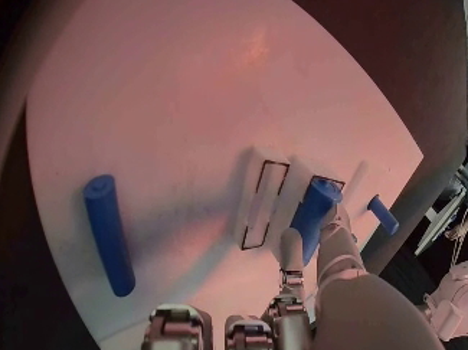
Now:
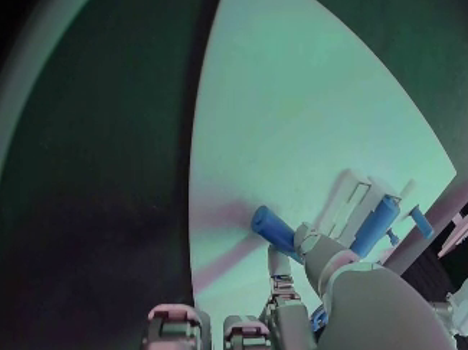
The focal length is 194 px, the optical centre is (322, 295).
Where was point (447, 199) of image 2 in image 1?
[416, 190]
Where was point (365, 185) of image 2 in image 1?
[278, 164]
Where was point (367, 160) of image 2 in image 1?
[284, 133]
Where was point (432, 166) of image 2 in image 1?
[390, 144]
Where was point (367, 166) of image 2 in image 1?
[286, 141]
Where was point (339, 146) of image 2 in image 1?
[228, 115]
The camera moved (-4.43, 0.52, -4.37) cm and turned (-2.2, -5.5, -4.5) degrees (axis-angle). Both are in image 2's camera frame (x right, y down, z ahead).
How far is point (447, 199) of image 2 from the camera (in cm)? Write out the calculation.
Match in image 1: (416, 190)
Lens distortion: too large to triangulate
Depth ≈ 37.1 cm
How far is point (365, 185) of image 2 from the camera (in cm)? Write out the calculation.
Match in image 1: (278, 164)
Lens distortion: too large to triangulate
Depth ≈ 14.3 cm
